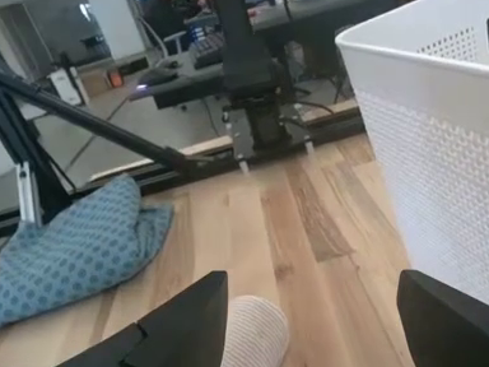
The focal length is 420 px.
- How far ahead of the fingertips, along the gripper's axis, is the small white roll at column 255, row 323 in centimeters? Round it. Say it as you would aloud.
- Sixteen centimetres
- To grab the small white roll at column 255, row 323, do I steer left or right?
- Left
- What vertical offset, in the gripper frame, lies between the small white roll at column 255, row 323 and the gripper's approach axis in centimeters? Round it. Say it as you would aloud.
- Down: thirteen centimetres
